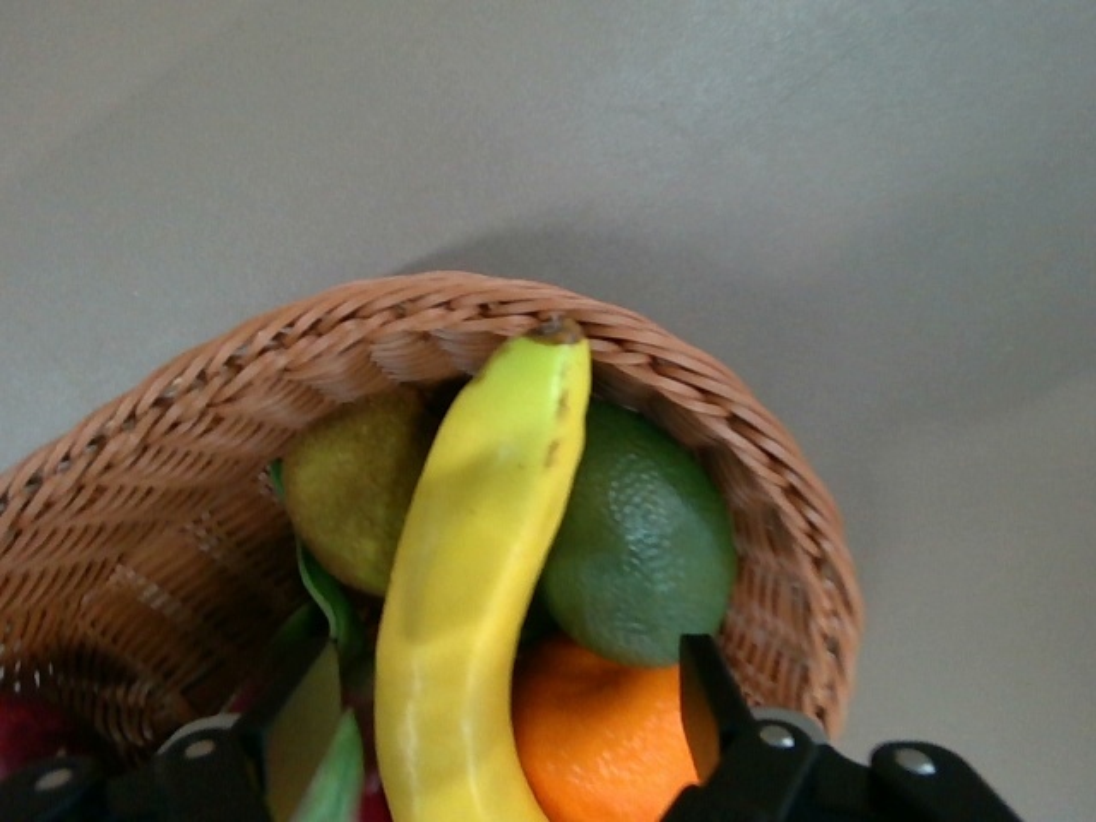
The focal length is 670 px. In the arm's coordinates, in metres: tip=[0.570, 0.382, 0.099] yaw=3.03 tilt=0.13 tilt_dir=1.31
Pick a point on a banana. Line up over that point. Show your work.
Banana: pixel (471, 583)
Where the gripper would land: (511, 634)
Gap right in the image: about -0.009 m
Gap up in the image: about 0.017 m
Image right, in the arm's axes = (cos(yaw), sin(yaw)) = (cos(3.03), sin(3.03)) = (-0.994, 0.111)
Image up, in the arm's axes = (-sin(yaw), cos(yaw)) = (-0.111, -0.994)
Move = gap right * image right + gap up * image up = -0.009 * (-0.994, 0.111) + 0.017 * (-0.111, -0.994) = (0.007, -0.018) m
Goal = tip + move = (0.570, 0.382) + (0.007, -0.018) = (0.577, 0.364) m
Length of the move = sqrt(0.007^2 + (-0.018)^2) = 0.019 m
Lined up before moving (within 0.02 m)? 0.019 < 0.02, so yes
